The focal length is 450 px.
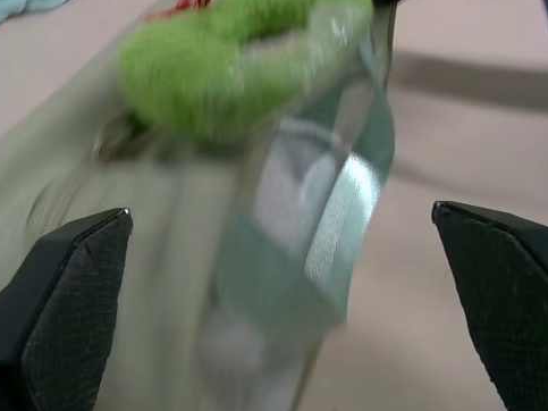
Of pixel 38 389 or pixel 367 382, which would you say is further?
pixel 367 382

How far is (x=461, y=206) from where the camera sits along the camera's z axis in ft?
0.316

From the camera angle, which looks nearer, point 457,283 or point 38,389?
point 38,389

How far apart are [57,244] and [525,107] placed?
37.3 cm

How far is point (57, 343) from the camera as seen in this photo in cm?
6.3

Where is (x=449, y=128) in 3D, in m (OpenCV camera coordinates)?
(0.131, -0.058, 0.338)

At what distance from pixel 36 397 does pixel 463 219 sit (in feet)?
0.268

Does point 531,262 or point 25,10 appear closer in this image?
point 531,262

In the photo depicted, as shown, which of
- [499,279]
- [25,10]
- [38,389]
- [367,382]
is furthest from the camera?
[25,10]

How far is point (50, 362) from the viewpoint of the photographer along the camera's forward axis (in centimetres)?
6.1

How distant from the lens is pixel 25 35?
1.501 ft

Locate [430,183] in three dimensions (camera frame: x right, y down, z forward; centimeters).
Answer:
(10.4, -1.5, 30.4)

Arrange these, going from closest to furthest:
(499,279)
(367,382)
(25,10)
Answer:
(499,279) → (367,382) → (25,10)

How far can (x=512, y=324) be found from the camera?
3.04 inches

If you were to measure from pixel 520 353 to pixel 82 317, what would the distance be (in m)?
0.072

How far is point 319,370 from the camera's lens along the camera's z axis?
0.225 metres

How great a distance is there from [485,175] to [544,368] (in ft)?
0.863

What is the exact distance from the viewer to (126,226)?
98mm

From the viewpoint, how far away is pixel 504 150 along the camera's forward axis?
1.062 feet

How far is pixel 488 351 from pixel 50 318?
0.248ft

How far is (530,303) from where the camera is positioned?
7.3cm

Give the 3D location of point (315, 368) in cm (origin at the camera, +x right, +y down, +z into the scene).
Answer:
(2.1, 8.1, 22.5)

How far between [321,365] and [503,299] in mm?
161
